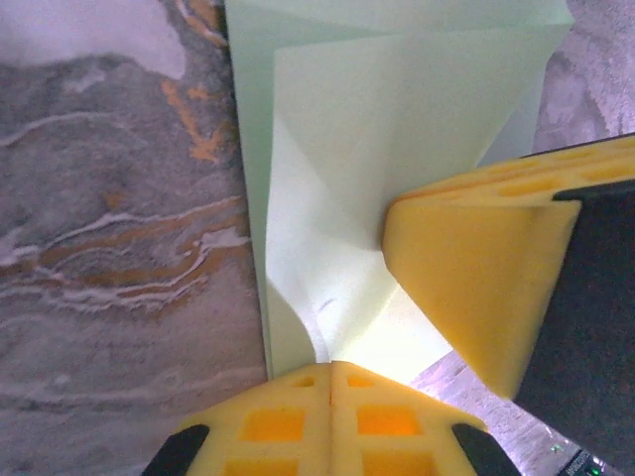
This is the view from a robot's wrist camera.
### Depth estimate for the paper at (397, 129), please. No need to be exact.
approx. 3 inches

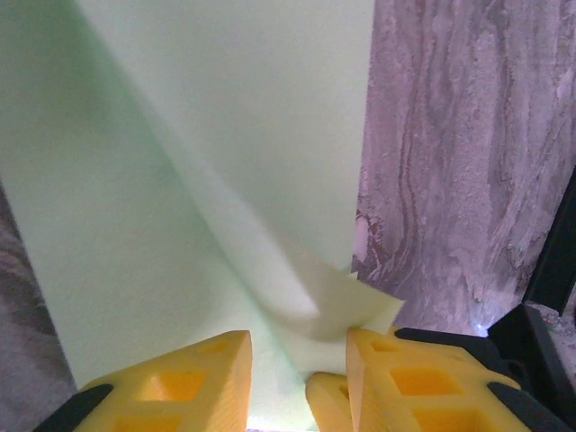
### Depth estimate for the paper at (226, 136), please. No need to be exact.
approx. 3 inches

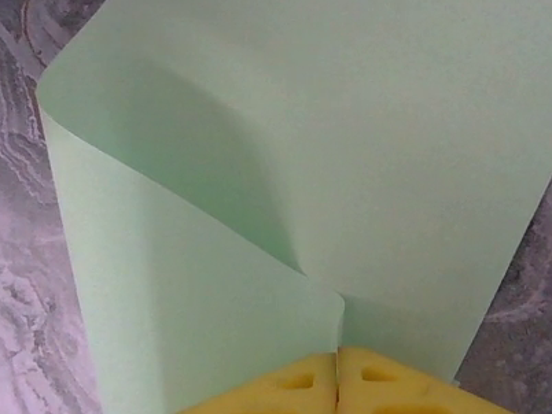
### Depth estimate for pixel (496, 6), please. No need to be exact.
approx. 4 inches

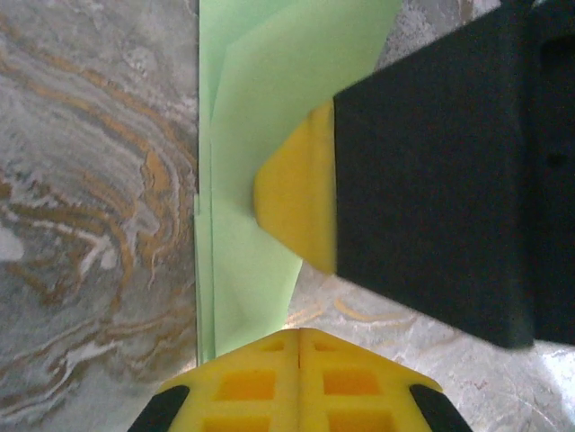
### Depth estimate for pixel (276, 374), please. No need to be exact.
approx. 3 inches

